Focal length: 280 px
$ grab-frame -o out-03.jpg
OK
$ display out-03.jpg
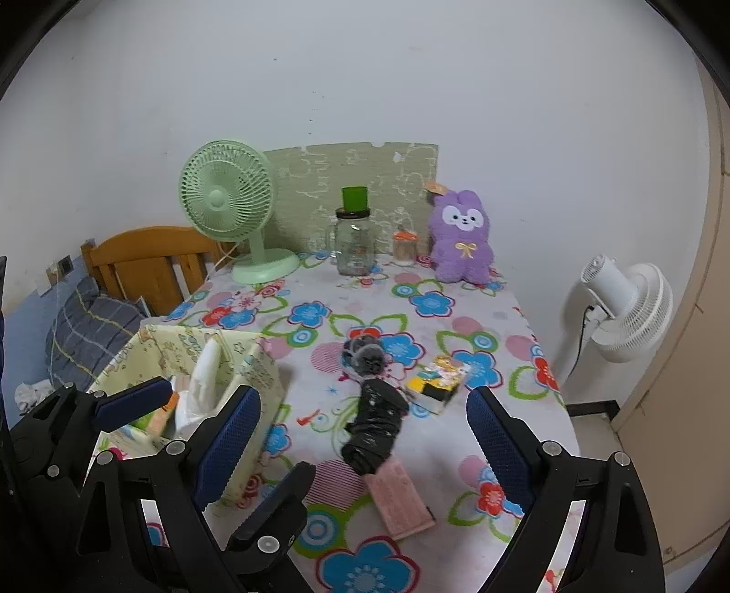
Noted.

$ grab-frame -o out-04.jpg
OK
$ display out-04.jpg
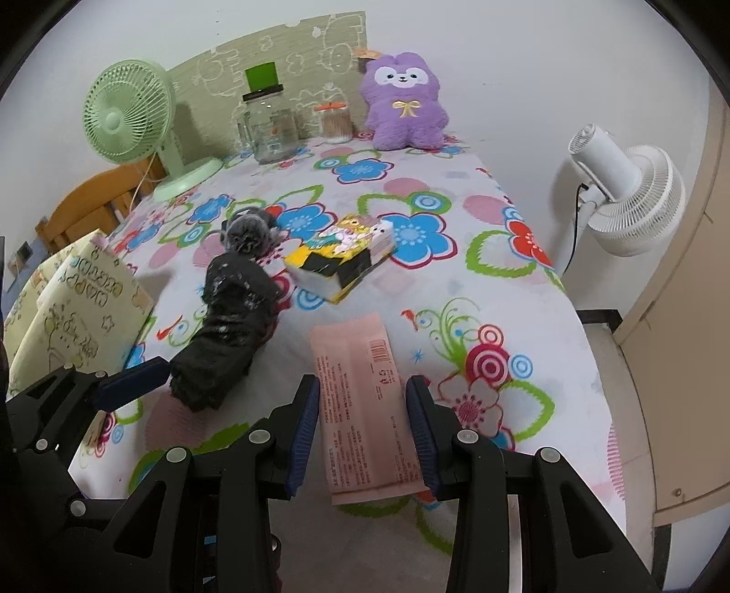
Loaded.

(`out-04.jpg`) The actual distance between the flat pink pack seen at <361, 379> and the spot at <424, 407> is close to 4 cm.
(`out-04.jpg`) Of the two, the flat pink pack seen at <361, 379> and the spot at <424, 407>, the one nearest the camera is the spot at <424, 407>.
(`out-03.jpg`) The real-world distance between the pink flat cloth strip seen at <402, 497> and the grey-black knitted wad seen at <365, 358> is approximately 17 cm.
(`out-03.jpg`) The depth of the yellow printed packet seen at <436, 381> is 32 cm.
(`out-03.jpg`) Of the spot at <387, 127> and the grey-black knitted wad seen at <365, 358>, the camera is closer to the grey-black knitted wad seen at <365, 358>.
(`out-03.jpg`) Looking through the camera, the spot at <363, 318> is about 47 cm away.
